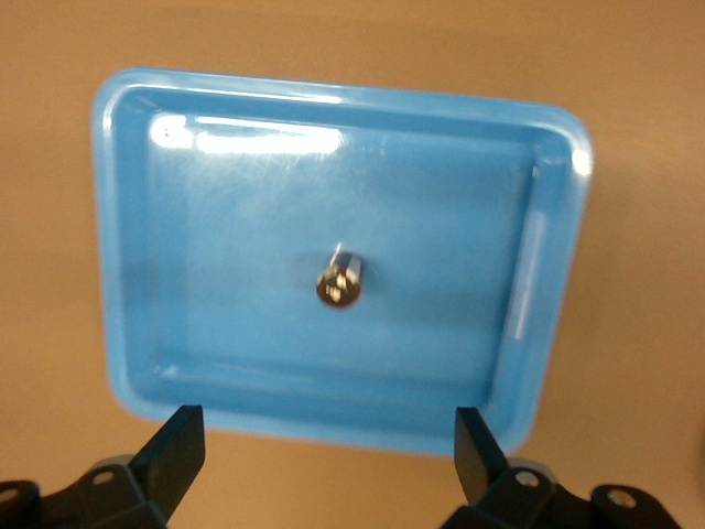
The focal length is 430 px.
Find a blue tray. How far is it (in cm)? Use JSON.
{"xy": [234, 181], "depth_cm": 31.0}
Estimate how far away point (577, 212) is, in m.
0.278
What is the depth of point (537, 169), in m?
0.297
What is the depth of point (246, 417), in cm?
33.9
